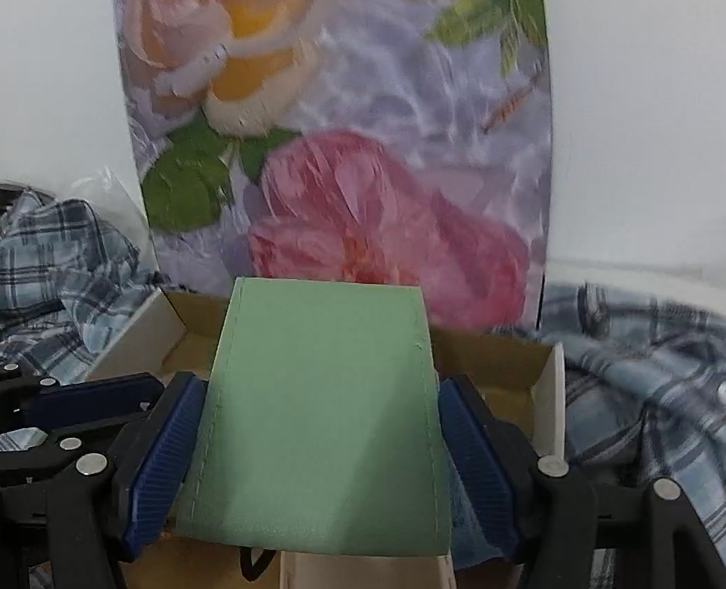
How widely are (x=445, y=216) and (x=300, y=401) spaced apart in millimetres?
136

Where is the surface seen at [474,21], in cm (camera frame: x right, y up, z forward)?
(5.6, 12.5, 16.7)

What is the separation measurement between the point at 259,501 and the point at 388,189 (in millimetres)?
172

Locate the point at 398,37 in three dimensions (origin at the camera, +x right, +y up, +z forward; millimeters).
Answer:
(20, 126, 184)

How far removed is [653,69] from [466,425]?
0.238 metres

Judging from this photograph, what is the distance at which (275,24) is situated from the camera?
0.664 ft

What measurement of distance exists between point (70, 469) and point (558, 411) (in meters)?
0.162

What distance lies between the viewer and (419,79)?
7.51 inches

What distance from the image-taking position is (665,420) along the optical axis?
14.6cm

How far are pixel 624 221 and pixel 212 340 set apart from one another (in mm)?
293

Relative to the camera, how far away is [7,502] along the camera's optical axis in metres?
0.057

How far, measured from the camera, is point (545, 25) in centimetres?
15.5

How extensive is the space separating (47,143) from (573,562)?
0.574 metres

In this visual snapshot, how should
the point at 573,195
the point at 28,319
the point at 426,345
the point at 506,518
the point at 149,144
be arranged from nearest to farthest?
the point at 506,518, the point at 426,345, the point at 573,195, the point at 149,144, the point at 28,319

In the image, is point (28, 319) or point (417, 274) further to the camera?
point (28, 319)

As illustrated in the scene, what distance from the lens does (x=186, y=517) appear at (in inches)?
3.65

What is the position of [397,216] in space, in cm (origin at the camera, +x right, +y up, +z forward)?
(1.9, 4.2, 23.0)

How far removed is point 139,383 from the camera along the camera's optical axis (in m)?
0.152

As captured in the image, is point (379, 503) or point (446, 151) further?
point (446, 151)

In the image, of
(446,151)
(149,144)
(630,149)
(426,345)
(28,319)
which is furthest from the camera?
(28,319)

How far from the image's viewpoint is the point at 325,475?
106 mm

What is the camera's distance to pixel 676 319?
7.49 inches
